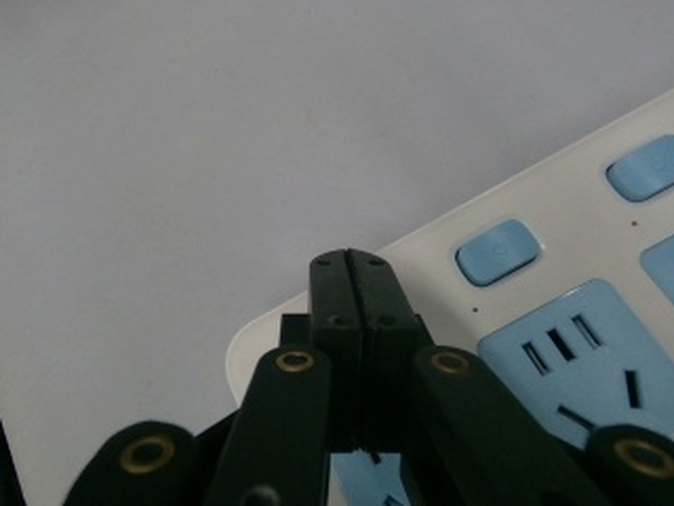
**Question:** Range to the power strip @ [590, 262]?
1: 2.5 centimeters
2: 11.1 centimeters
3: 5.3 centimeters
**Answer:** 2

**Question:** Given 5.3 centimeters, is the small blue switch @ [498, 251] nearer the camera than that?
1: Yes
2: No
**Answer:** 2

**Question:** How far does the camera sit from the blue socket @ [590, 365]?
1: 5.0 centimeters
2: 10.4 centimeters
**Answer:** 2

